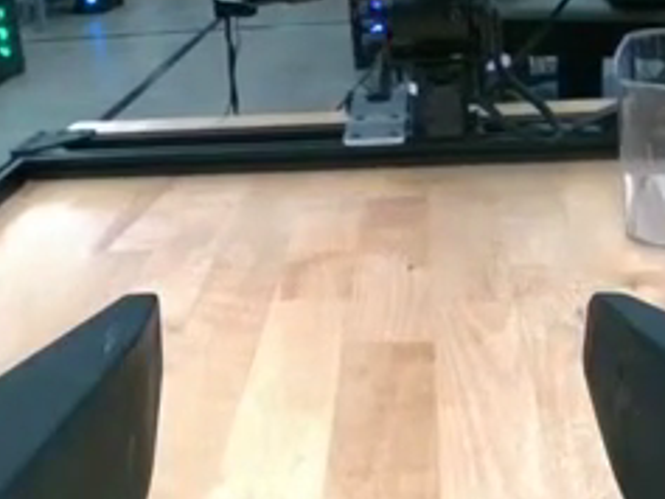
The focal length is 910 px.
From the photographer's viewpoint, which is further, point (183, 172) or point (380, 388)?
point (183, 172)

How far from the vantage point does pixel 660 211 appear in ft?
1.86

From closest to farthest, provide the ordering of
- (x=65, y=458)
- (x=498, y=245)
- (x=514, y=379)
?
1. (x=65, y=458)
2. (x=514, y=379)
3. (x=498, y=245)

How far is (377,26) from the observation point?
0.73m

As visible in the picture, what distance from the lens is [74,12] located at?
592.5 centimetres

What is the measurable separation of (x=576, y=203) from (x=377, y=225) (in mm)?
141

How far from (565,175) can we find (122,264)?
1.114 feet

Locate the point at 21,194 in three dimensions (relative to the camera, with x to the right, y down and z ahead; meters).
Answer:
(-0.262, -0.046, 0.748)

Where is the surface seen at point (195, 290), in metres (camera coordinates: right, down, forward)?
(-0.086, 0.024, 0.565)

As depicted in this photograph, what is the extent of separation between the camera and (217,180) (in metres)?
0.74

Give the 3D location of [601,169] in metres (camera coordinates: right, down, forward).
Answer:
(0.207, -0.063, 0.709)

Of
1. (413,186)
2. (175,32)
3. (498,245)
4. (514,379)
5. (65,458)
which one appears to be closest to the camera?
(65,458)

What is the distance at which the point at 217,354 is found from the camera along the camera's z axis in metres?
0.49

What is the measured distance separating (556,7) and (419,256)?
1.755ft

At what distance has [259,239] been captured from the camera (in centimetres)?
62.7

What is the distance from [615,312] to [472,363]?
0.37 metres

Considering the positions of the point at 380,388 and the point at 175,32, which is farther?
the point at 175,32

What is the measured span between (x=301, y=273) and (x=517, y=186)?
205 mm

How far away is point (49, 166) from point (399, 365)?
1.431 feet

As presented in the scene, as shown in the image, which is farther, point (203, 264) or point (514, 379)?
point (203, 264)

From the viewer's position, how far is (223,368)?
0.48 m

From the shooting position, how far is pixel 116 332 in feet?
0.31

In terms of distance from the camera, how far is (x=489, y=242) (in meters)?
0.60
